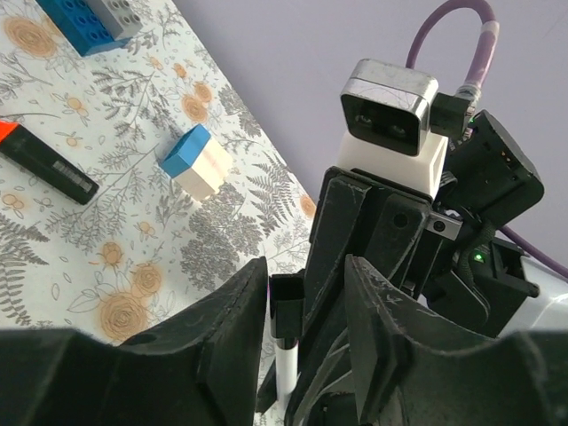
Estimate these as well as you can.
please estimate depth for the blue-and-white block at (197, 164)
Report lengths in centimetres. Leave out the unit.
42.2
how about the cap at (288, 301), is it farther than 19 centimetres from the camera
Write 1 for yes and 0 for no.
0
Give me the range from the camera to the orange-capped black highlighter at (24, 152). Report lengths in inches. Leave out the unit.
12.0
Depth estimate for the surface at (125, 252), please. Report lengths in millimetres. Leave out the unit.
354
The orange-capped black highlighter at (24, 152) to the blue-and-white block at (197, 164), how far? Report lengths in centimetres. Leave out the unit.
15.7
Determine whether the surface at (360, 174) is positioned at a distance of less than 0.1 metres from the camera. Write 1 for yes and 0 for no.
0
